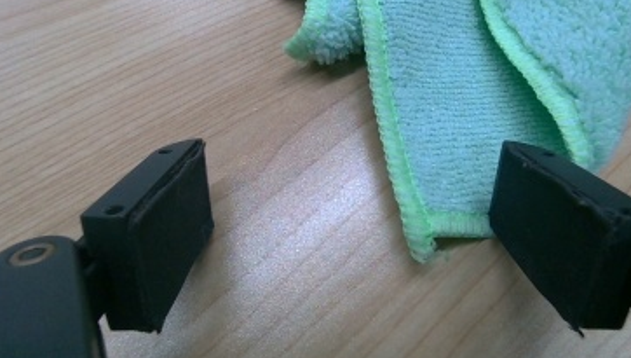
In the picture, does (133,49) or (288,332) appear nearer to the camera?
(288,332)

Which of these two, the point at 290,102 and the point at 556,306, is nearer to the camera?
the point at 556,306

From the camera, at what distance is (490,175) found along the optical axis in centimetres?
10.4

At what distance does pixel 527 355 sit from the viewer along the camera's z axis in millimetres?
89

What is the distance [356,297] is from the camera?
9.5cm

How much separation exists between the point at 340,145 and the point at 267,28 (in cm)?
5.3

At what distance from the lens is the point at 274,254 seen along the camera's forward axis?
10.0 centimetres

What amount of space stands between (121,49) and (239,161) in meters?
0.060

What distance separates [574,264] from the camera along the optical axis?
2.55 inches

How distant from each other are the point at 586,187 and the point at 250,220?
0.251 ft

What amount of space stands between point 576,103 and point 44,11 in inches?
6.91

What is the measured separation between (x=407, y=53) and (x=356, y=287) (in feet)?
0.228

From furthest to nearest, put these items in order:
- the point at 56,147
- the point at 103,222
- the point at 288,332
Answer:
the point at 56,147, the point at 288,332, the point at 103,222

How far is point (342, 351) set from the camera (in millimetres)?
90

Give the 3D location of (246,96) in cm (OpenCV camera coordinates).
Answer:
(-2.2, -2.6, 12.0)

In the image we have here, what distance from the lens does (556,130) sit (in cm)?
10.0

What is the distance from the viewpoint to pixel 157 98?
0.119 metres

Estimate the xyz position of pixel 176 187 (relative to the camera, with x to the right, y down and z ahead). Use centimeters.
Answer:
(-2.7, 0.2, 7.5)

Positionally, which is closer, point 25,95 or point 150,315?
point 150,315

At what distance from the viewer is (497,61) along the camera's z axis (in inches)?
4.61

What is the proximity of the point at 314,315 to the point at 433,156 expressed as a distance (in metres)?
0.054

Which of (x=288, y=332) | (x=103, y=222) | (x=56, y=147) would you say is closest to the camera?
(x=103, y=222)

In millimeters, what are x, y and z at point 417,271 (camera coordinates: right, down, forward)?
(26, 24, 97)
